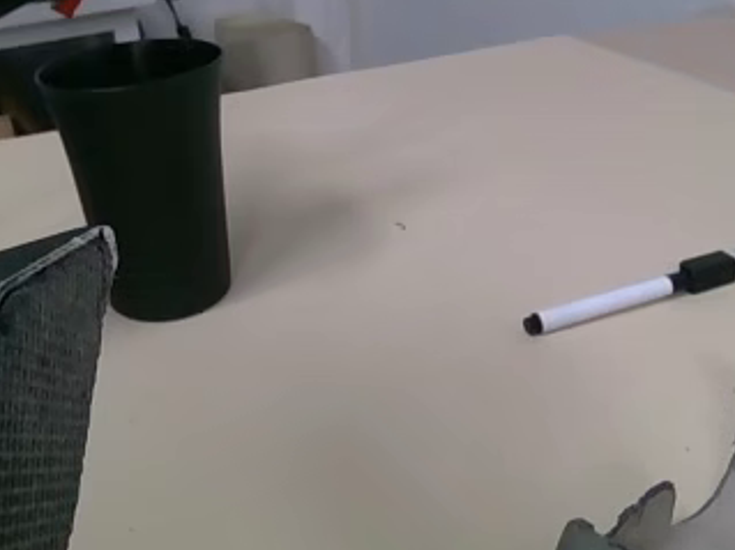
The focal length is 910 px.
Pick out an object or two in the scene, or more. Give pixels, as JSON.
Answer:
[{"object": "cup", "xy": [141, 178]}]

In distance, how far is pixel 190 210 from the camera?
379 mm

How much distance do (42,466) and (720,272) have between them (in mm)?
371

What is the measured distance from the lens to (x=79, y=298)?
90mm

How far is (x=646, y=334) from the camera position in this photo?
14.96 inches

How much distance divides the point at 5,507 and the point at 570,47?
0.776m

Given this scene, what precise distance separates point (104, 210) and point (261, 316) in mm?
86

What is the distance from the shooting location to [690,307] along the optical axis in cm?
39.6

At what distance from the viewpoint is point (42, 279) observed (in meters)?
0.081

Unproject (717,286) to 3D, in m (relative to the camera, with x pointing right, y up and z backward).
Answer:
(0.155, -0.005, -0.407)

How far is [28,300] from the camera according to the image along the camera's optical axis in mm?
77

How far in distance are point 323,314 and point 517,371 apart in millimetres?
94

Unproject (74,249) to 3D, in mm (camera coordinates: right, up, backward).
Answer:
(-29, 3, -90)

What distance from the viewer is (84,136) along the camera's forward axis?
0.345m

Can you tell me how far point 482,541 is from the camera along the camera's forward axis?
28.2 cm
